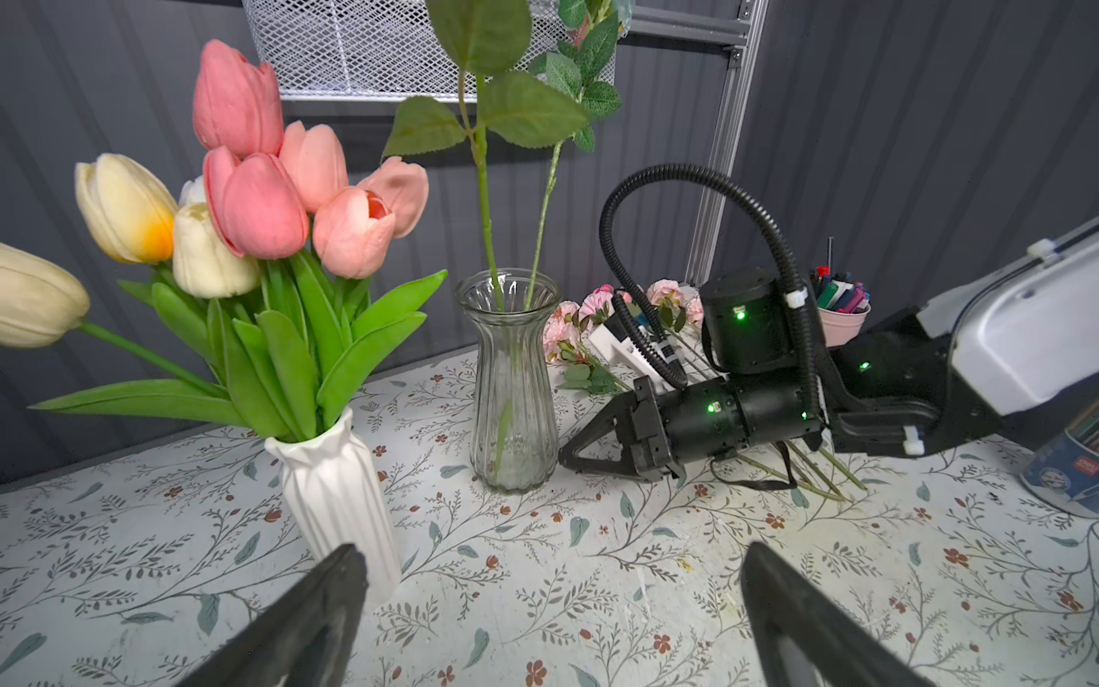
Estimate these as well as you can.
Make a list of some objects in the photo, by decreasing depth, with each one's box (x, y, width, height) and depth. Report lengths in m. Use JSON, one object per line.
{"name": "clear glass vase", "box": [455, 269, 106, 223], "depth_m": 0.389}
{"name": "white ceramic vase", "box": [264, 408, 137, 202], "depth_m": 0.256}
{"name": "pink tulip", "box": [358, 156, 71, 82], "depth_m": 0.217}
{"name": "pink tulip", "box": [279, 121, 69, 93], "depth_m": 0.192}
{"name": "pink tulip", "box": [313, 187, 84, 92], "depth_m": 0.183}
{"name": "white tulip", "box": [173, 203, 87, 95], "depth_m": 0.181}
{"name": "pink tulip", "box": [193, 40, 90, 118], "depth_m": 0.174}
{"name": "yellow tulip", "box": [75, 153, 102, 110], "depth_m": 0.169}
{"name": "pink tulip", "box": [204, 147, 105, 112], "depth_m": 0.164}
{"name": "green leafy stem", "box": [383, 0, 237, 311], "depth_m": 0.154}

